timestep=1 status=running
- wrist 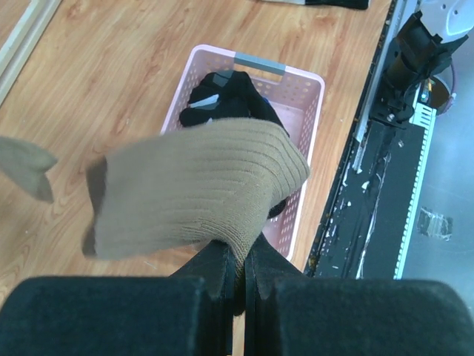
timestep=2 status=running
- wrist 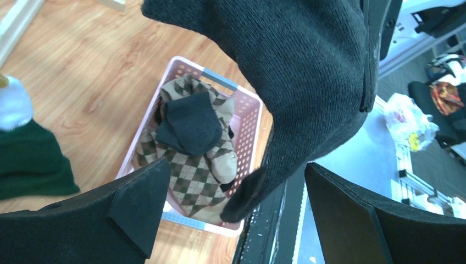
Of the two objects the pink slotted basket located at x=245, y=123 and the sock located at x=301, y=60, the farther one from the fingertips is the pink slotted basket.
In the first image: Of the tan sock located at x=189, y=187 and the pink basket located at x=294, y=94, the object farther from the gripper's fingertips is the pink basket.
